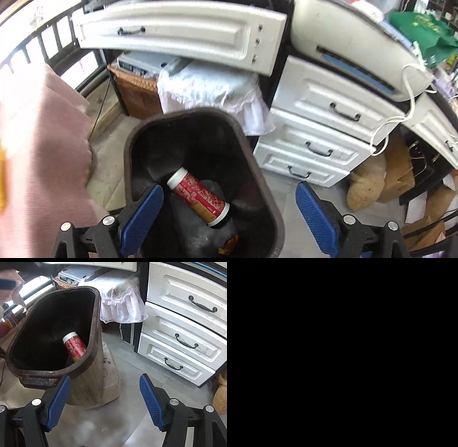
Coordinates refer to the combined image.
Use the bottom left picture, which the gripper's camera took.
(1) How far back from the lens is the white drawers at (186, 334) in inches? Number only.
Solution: 18.3
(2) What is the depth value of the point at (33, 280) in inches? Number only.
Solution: 46.1
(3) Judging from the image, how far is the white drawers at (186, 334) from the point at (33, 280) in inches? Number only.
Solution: 64.8
